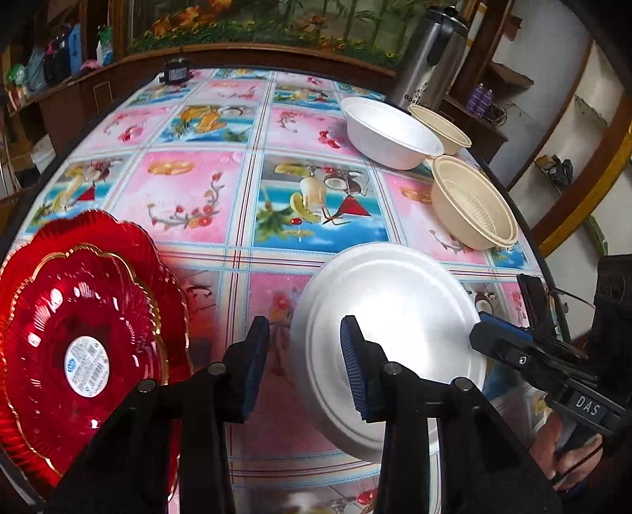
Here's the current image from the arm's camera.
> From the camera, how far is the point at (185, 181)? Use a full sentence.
The camera is separated from the point at (185, 181) by 21.4 cm.
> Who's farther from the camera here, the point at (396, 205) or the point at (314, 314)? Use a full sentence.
Given the point at (396, 205) and the point at (314, 314), the farther one from the lens is the point at (396, 205).
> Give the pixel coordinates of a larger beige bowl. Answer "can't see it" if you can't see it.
(474, 202)
